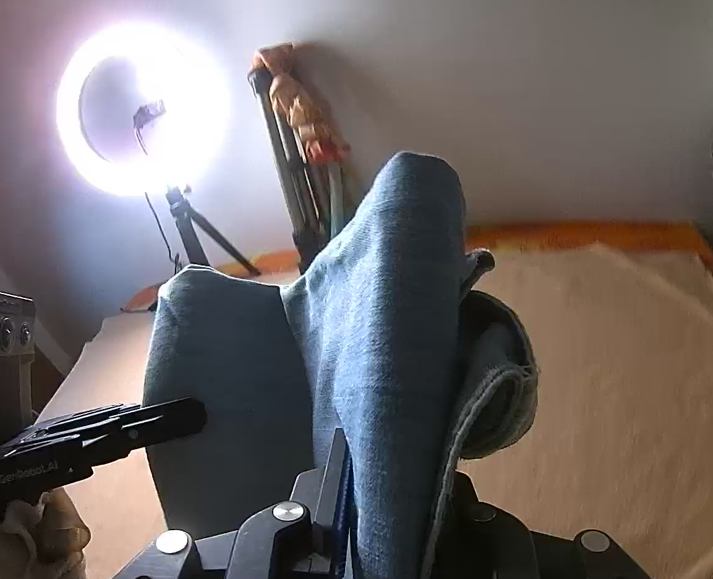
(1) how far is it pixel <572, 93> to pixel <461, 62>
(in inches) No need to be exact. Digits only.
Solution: 5
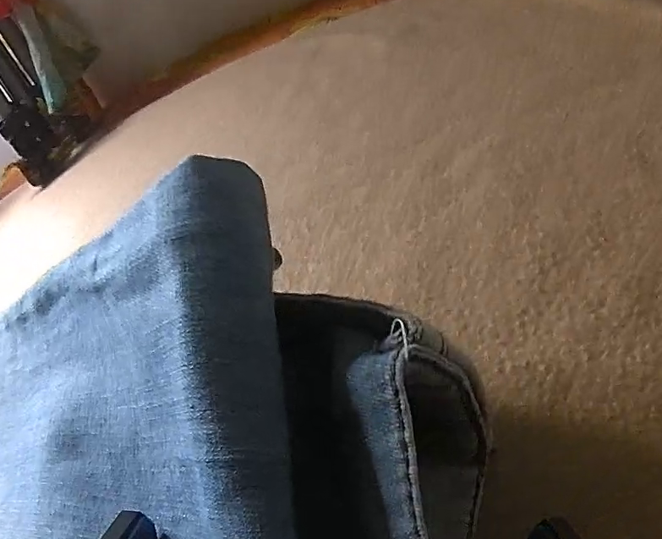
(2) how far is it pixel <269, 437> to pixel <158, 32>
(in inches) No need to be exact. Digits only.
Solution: 18
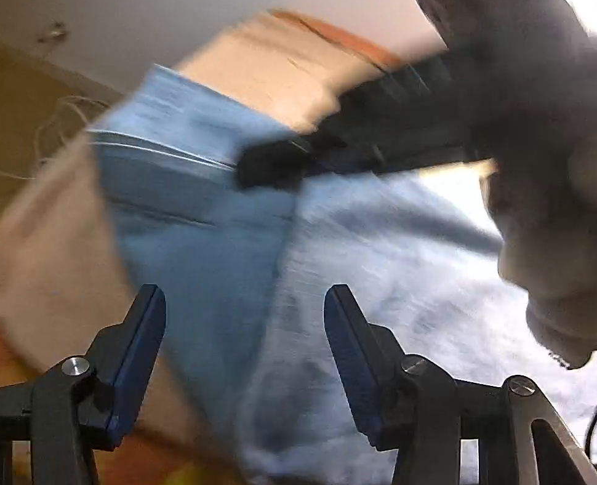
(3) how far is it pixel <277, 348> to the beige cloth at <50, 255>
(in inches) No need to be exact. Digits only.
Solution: 5
